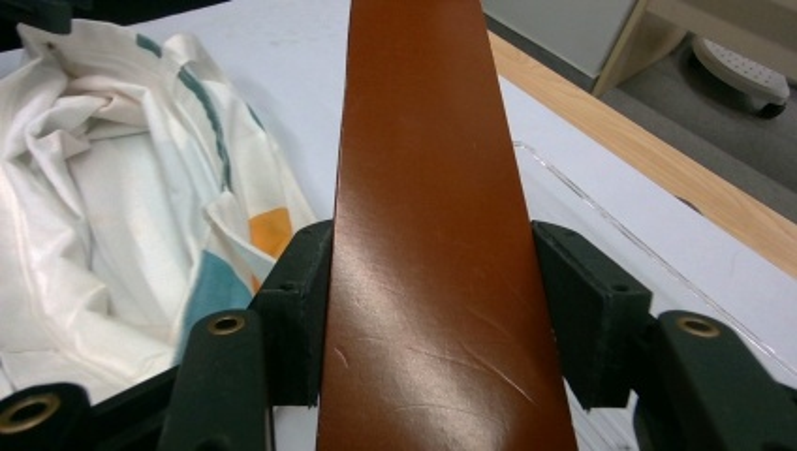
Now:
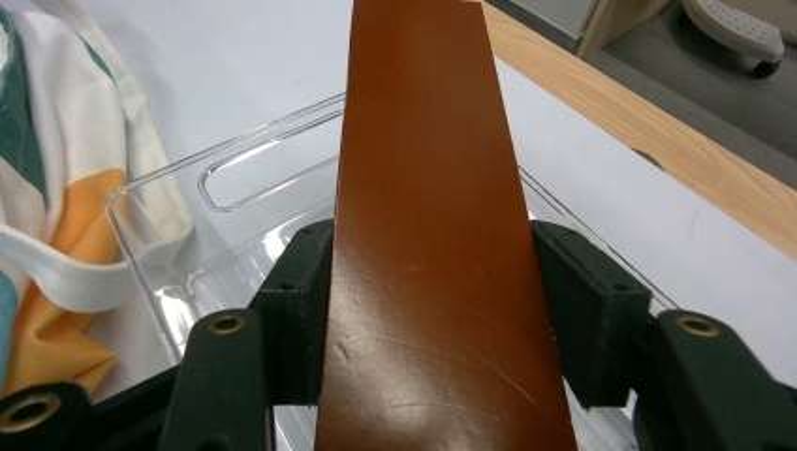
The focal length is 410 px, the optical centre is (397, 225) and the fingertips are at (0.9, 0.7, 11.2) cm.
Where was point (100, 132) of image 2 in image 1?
[265, 176]
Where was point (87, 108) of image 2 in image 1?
[252, 156]
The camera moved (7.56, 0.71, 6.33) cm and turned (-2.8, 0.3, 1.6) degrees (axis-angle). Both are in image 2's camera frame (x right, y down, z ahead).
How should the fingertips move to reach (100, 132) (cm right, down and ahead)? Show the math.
In image 1: (265, 176)
Lens distortion: small
Without the rotation = (265, 176) rotated by (2.8, -0.3, -1.6) degrees = (260, 159)
Disparity in x = 260 - 100 = 160 px
Pixels from centre = 260 - 397 = -137 px
Depth = (focal length · move right - pixels from centre · move ahead) / disparity = (410 · 7.56 - (-137) · 6.33) / 160 = (3099.6 - (-867.21)) / 160 = 3966.81 / 160 = 24.8 cm
Right of the camera ≈ -18.2 cm
Down from the camera ≈ -5.7 cm
From the fingertips = (right, down, depth) - fingertips = (-18.2, -5.7, 24.8) - (0.9, 0.7, 11.2) = (-19.1, -6.4, 13.6) cm
Between the fingers? no
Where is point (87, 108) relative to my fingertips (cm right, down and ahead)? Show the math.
In image 1: (252, 156)
Lens distortion: small
Without the rotation = (252, 156) rotated by (2.8, -0.3, -1.6) degrees = (246, 139)
Disparity in x = 246 - 87 = 159 px
Pixels from centre = 246 - 397 = -151 px
Depth = (focal length · move right - pixels from centre · move ahead) / disparity = (410 · 7.56 - (-151) · 6.33) / 159 = (3099.6 - (-955.83)) / 159 = 4055.43 / 159 = 25.5 cm
Right of the camera ≈ -19.5 cm
Down from the camera ≈ -7.4 cm
From the fingertips = (right, down, depth) - fingertips = (-19.5, -7.4, 25.5) - (0.9, 0.7, 11.2) = (-20.4, -8.1, 14.3) cm
Between the fingers? no
